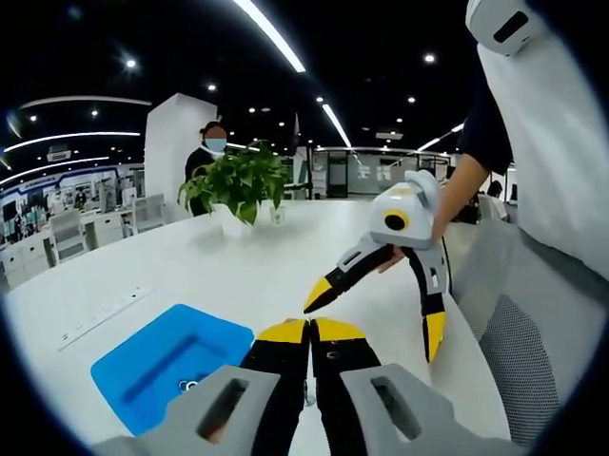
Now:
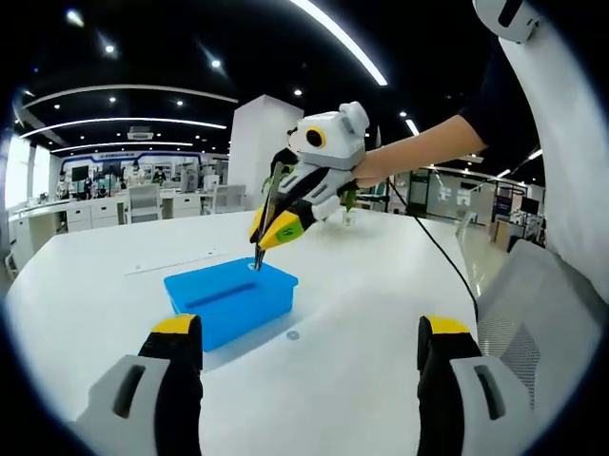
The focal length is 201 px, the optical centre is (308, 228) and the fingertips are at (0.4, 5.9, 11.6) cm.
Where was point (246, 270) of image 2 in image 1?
[183, 321]
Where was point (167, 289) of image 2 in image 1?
[96, 383]
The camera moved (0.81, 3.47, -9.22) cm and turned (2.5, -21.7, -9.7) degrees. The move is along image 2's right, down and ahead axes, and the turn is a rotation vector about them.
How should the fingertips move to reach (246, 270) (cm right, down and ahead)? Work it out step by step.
Match in image 1: (183, 321)
Lens distortion: too large to triangulate
Estimated depth ≈ 33.9 cm
Right of the camera ≈ -10.9 cm
Down from the camera ≈ 7.4 cm
From the fingertips = (right, down, depth) - fingertips = (-10.9, 7.4, 33.9) - (0.4, 5.9, 11.6) = (-11.3, 1.5, 22.3) cm
If I closed now, would that point be between the fingertips? no
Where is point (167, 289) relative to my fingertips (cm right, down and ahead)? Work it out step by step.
Match in image 1: (96, 383)
Lens distortion: too large to triangulate
Estimated depth ≈ 20.4 cm
Right of the camera ≈ -18.2 cm
Down from the camera ≈ 7.9 cm
From the fingertips = (right, down, depth) - fingertips = (-18.2, 7.9, 20.4) - (0.4, 5.9, 11.6) = (-18.6, 2.0, 8.8) cm
If I closed now, would that point be between the fingertips? no
